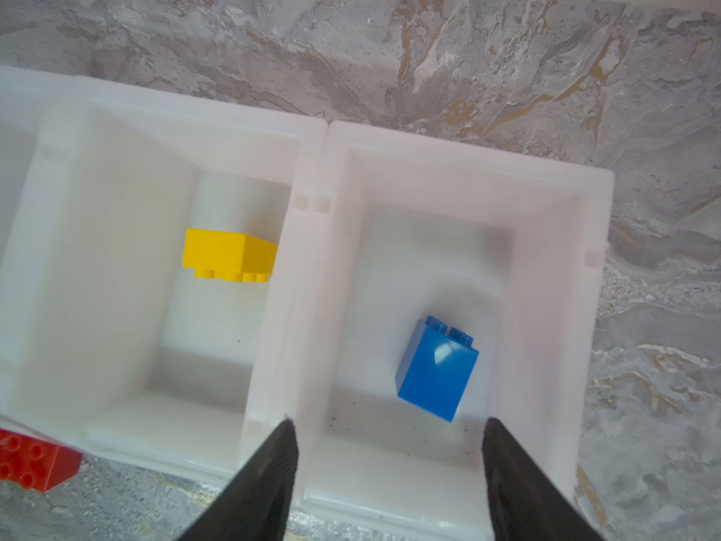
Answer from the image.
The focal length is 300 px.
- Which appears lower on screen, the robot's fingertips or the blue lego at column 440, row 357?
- the robot's fingertips
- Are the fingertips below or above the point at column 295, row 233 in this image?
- below
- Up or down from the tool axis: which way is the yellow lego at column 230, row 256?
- up
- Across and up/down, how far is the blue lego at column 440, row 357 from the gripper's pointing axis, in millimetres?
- right 30 millimetres, down 27 millimetres
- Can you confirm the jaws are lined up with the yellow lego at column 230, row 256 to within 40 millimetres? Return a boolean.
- false
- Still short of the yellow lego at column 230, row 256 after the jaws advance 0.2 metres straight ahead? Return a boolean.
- false
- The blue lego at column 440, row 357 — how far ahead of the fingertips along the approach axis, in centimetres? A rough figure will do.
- 6 centimetres
